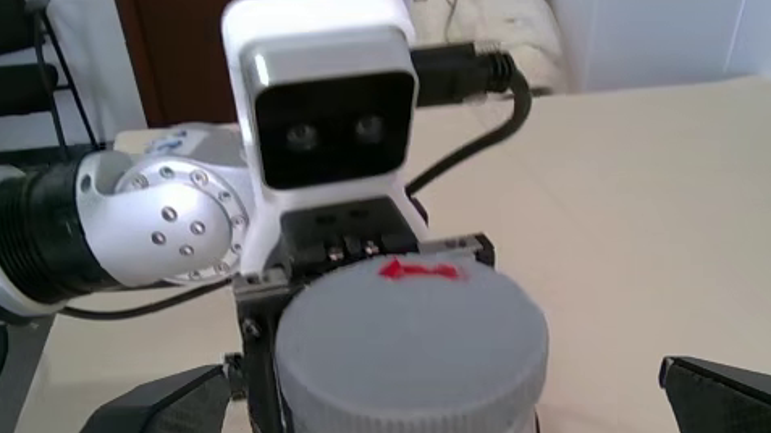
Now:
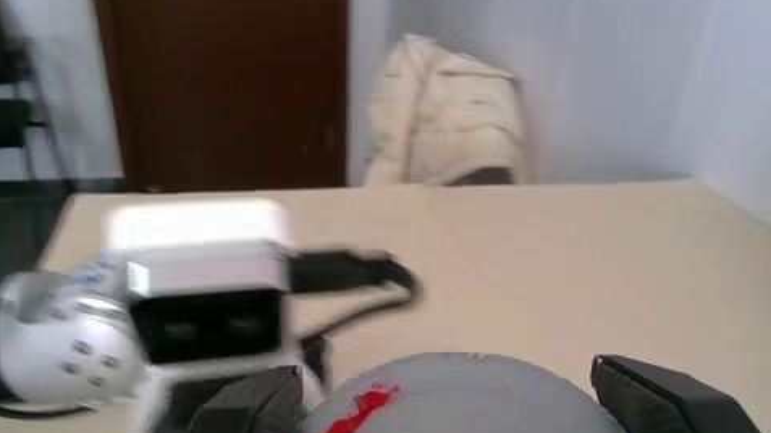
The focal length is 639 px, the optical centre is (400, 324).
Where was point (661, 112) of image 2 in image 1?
[715, 9]
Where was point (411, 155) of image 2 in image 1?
hidden
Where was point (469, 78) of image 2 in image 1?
out of view
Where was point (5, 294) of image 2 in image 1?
[86, 177]
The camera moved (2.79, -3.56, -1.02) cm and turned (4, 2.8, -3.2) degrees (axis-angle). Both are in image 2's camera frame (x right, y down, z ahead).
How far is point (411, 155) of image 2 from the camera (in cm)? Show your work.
Match in image 1: hidden, so can't triangulate
Depth ≈ 119.4 cm
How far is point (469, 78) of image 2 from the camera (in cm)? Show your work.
Match in image 1: out of view, so can't triangulate
Depth ≈ 113.1 cm
